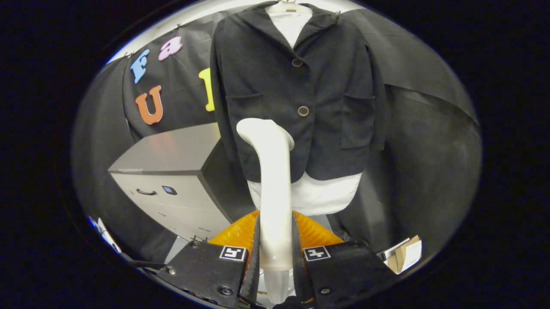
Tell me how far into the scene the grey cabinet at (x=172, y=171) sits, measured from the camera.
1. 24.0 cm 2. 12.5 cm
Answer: 1
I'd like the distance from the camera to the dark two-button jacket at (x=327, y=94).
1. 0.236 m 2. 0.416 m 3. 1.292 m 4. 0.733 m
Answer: 1
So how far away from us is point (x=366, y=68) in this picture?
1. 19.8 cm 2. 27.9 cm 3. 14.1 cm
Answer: 1
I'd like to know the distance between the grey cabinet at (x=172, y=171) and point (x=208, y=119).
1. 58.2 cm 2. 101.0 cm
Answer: 1
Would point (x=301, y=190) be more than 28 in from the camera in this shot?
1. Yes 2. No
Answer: 2
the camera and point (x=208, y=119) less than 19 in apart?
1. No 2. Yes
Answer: 1
